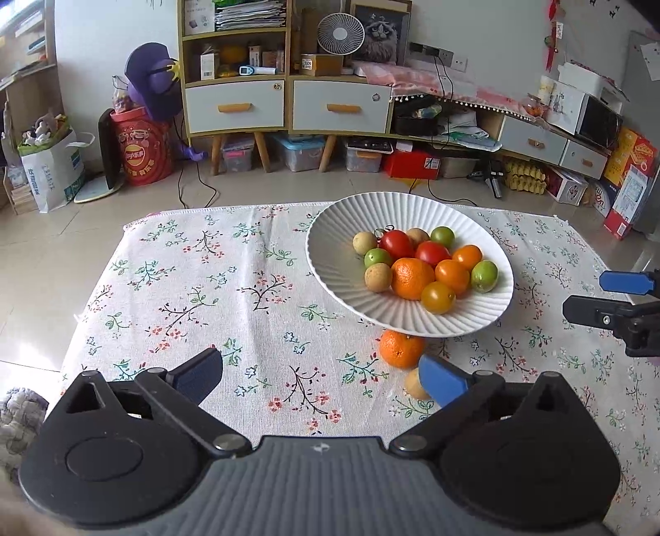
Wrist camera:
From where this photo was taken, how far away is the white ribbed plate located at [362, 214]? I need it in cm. 34.1 cm
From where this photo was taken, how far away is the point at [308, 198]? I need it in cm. 106.8 cm
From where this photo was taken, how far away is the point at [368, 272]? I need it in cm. 26.7 cm
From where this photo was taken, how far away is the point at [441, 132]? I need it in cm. 108.5 cm
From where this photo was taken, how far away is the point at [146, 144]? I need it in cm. 100.5 cm
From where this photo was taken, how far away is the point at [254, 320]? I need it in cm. 26.6 cm
